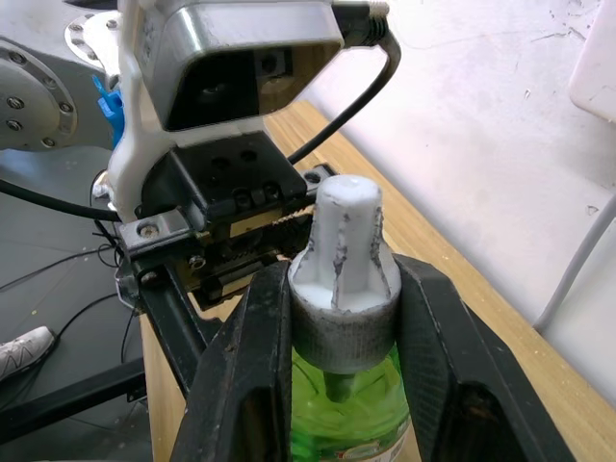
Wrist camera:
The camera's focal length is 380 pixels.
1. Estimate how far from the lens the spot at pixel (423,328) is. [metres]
0.070 metres.
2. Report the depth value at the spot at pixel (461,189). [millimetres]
376 millimetres.
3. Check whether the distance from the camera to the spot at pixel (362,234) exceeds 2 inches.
Yes.
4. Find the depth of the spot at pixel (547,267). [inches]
11.8 inches.
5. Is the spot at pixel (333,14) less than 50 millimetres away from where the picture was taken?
No.
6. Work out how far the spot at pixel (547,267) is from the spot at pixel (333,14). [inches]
11.4 inches.
